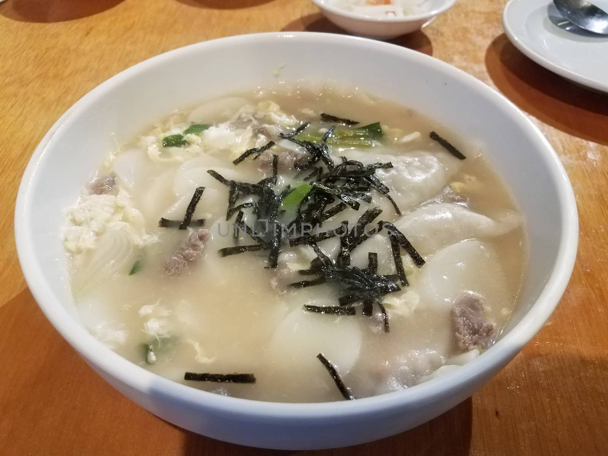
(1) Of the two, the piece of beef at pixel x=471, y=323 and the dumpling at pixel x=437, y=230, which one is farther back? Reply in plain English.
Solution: The dumpling is deeper.
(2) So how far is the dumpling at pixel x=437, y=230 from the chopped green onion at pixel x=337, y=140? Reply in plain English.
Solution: Roughly 7.5 centimetres in a straight line.
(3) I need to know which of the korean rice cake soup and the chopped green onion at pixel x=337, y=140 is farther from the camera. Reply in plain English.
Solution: The chopped green onion is farther.
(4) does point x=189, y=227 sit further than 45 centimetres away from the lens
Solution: No.
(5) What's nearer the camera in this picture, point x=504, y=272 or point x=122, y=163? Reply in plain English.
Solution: Point x=504, y=272.
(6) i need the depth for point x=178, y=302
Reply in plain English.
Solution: 21.4 centimetres, roughly.
